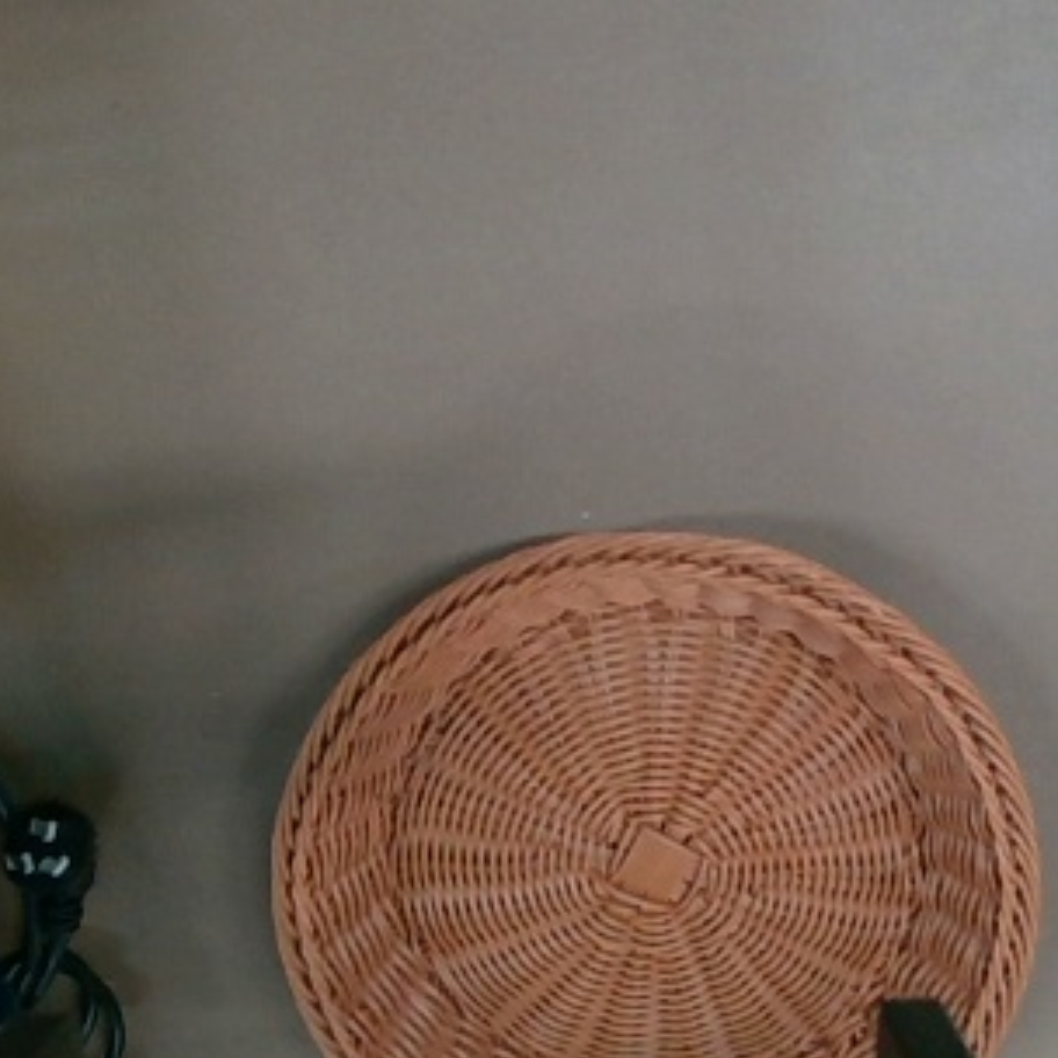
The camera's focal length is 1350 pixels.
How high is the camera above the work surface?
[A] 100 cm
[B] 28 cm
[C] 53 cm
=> [C]
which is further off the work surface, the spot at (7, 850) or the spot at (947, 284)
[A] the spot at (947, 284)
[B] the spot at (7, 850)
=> [B]
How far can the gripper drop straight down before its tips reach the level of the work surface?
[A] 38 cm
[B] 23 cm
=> [A]
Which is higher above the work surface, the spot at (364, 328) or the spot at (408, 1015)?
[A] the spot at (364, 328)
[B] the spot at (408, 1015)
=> [B]
